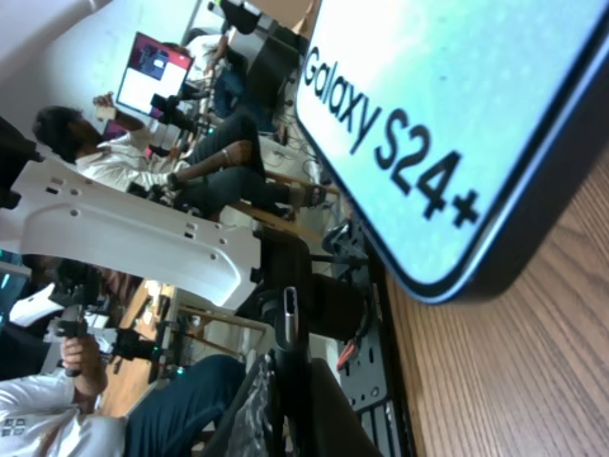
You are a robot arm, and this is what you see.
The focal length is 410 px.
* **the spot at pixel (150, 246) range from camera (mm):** 326
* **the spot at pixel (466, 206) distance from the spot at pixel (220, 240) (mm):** 324
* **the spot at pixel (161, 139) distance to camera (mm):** 2849
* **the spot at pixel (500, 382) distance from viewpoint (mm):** 320
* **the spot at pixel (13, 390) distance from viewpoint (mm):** 1091
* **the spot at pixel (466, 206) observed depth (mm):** 43
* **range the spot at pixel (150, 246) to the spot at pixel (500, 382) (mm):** 295
